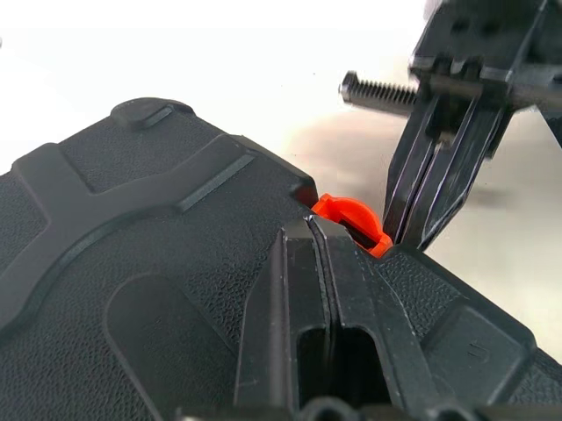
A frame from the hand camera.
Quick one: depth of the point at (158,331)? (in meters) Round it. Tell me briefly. The camera sees the point at (158,331) at a depth of 0.10 m.
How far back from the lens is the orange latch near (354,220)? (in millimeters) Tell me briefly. Seen from the camera, the orange latch near (354,220) lies at a depth of 126 mm.
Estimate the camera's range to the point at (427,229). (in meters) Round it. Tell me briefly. Along the camera's viewing axis, the point at (427,229) is 0.12 m out.
